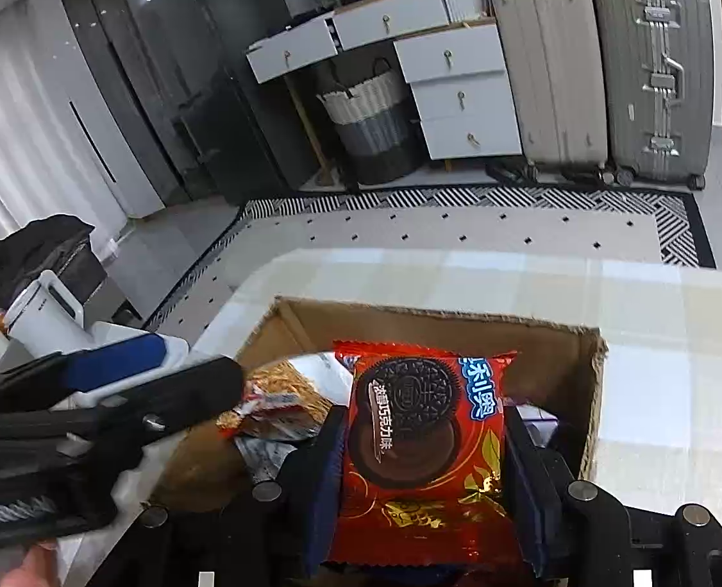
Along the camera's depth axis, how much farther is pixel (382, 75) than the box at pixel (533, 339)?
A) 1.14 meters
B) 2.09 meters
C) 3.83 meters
A) 1.14 meters
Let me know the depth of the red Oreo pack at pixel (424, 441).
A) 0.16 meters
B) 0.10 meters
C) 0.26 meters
B) 0.10 meters
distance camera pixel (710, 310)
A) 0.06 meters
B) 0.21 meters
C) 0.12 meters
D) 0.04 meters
B) 0.21 meters
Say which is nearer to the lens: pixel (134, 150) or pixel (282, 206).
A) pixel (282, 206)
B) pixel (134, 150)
A) pixel (282, 206)
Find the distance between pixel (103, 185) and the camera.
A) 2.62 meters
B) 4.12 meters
A) 2.62 meters
